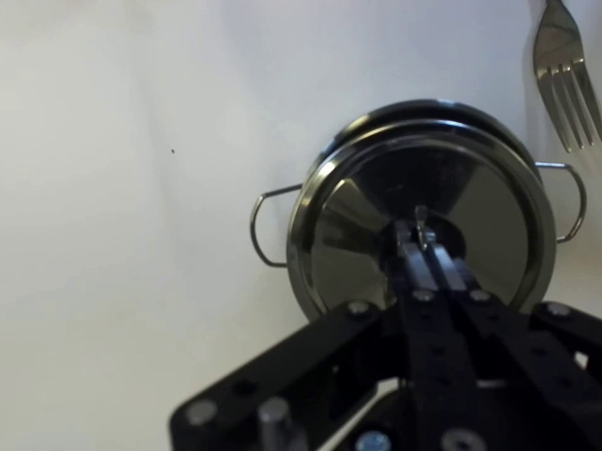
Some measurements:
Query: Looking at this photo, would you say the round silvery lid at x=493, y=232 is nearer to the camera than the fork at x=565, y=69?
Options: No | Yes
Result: Yes
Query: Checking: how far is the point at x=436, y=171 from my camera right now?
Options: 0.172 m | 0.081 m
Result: 0.172 m
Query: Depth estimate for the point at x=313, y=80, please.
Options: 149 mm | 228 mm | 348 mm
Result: 228 mm
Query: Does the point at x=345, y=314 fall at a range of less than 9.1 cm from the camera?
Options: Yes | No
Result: No
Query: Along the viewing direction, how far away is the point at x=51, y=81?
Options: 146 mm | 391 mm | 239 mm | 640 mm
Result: 239 mm
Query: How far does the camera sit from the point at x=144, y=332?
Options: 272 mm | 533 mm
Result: 272 mm
